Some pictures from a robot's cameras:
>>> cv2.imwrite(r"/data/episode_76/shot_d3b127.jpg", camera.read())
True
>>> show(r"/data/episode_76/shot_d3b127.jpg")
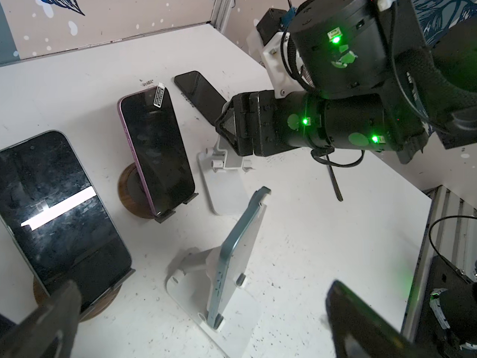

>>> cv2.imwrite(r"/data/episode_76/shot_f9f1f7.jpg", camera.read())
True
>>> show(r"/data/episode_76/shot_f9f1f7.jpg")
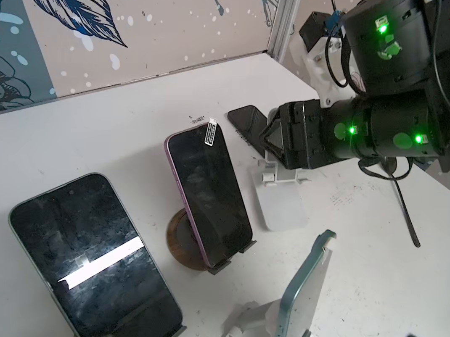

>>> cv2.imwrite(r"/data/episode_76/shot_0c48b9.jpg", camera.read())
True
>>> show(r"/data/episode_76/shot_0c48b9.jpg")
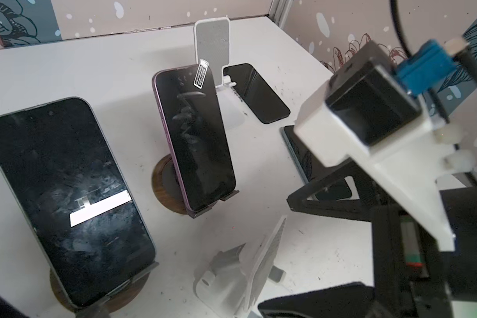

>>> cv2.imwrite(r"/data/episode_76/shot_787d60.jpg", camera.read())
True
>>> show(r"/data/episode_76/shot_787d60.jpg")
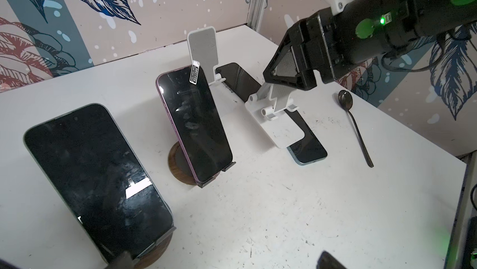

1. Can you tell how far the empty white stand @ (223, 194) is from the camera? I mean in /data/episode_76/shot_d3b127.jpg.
40.3 cm
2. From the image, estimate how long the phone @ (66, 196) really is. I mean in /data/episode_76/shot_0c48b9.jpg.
14.7 cm
